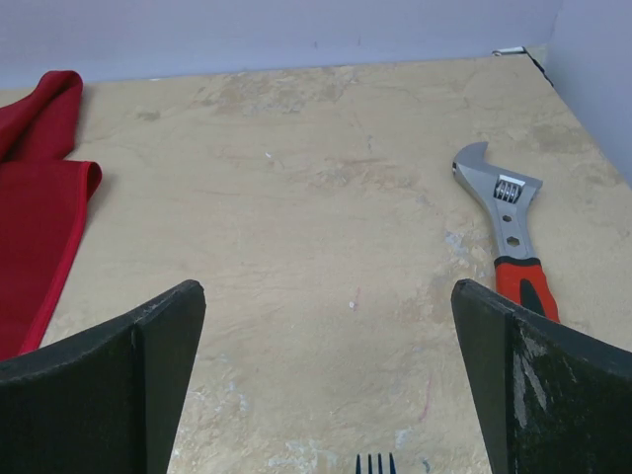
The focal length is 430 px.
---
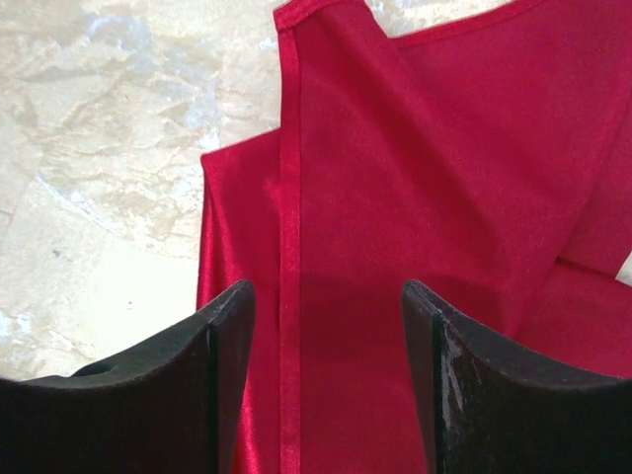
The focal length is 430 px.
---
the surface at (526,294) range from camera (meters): 0.162
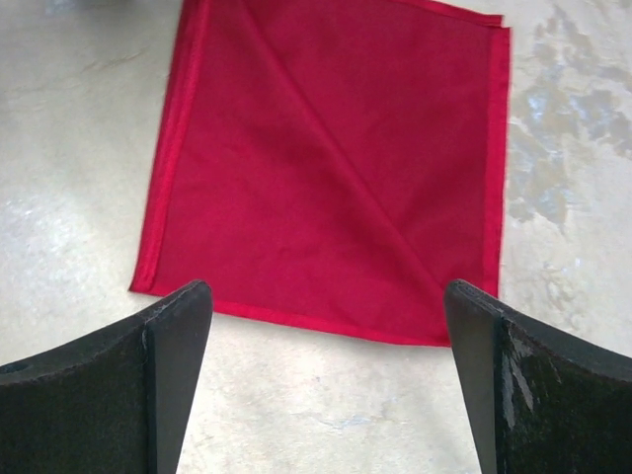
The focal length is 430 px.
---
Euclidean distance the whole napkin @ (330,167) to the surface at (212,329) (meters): 0.131
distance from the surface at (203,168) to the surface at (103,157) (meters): 0.064
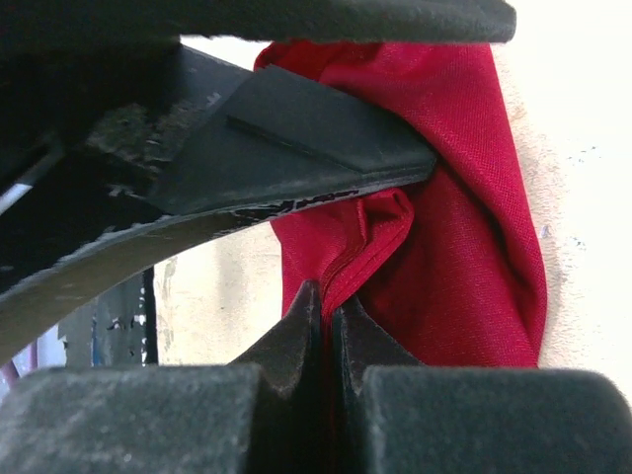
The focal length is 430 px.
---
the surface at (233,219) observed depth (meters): 0.102
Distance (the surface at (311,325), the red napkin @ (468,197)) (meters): 0.055
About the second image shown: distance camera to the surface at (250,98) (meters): 0.201
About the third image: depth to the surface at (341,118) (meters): 0.297
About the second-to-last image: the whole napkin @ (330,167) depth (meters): 0.291
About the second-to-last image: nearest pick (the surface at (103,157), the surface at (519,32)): surface at (103,157)
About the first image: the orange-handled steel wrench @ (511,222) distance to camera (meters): 0.300
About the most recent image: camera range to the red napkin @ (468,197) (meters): 0.115
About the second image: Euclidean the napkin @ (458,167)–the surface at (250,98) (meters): 0.101
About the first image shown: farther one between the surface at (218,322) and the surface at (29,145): surface at (29,145)
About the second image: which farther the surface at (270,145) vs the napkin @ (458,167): surface at (270,145)
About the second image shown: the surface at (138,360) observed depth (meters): 0.079
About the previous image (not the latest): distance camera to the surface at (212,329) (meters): 0.274
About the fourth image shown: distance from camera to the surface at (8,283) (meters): 0.073
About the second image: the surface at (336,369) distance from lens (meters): 0.180
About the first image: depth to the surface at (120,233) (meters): 0.322
